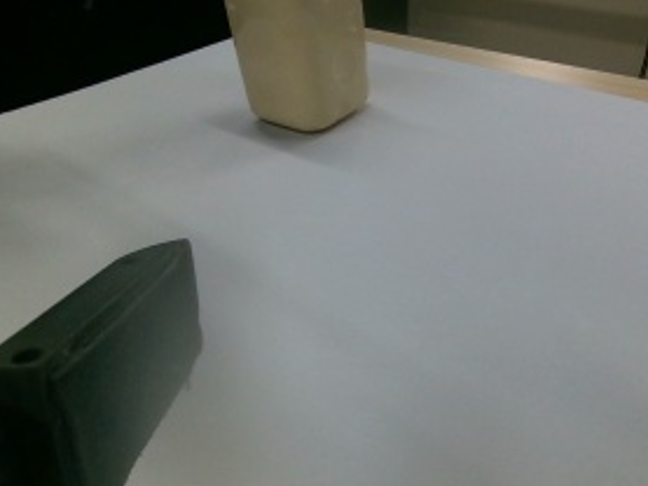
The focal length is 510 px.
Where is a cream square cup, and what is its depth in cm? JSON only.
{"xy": [293, 1], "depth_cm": 34.0}
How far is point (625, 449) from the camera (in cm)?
18.5
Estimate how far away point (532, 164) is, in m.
0.35
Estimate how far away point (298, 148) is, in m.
0.39
